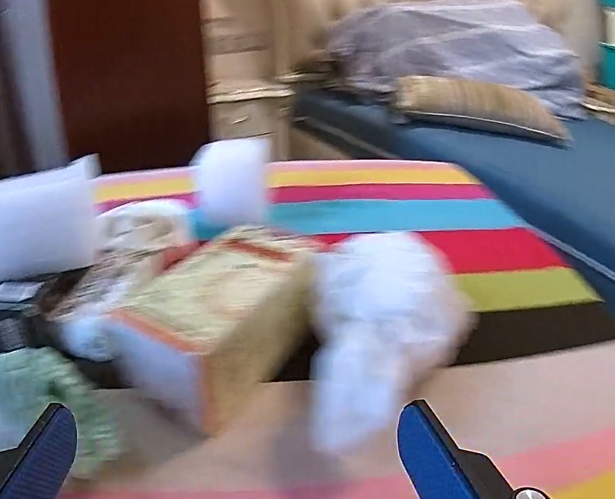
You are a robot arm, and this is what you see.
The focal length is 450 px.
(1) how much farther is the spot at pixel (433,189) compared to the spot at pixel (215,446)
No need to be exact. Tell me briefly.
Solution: Roughly 281 millimetres.
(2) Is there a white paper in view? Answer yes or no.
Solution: Yes.
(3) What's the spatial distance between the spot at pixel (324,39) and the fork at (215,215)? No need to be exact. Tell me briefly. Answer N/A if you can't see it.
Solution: N/A
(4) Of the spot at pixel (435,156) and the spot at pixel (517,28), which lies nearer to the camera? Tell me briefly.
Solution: The spot at pixel (435,156), I think.
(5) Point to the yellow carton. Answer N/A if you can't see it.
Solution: (228,313)
